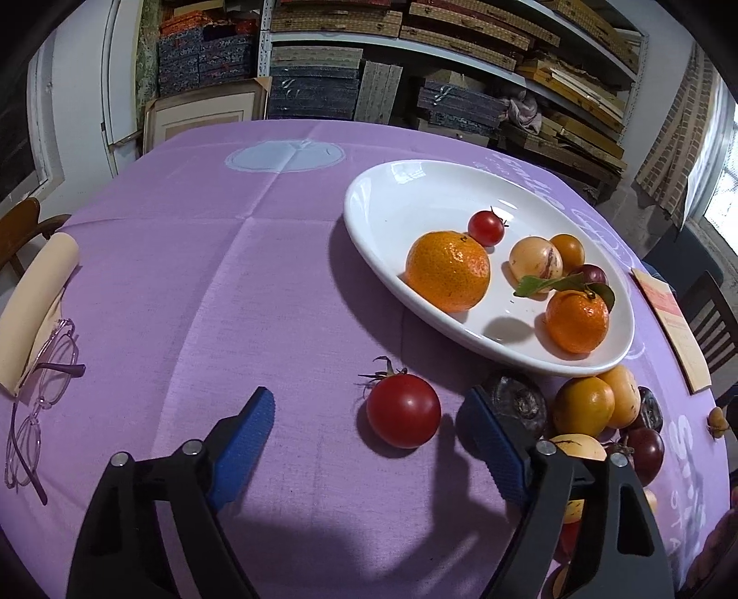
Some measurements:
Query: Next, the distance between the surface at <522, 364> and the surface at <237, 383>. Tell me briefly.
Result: 13.5 cm or so.
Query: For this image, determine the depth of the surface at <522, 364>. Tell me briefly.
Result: Approximately 11.4 cm.
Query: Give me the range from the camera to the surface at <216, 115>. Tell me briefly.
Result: 85.6 cm.
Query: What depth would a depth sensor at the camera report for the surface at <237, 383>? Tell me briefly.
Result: Roughly 12.5 cm.
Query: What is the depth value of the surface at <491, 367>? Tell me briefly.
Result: It's roughly 15.3 cm from the lens.
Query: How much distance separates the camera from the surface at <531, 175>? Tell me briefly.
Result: Around 48.1 cm.
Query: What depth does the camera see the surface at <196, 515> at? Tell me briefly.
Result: Roughly 4.3 cm.
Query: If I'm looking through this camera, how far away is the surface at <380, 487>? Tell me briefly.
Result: That's 10.5 cm.
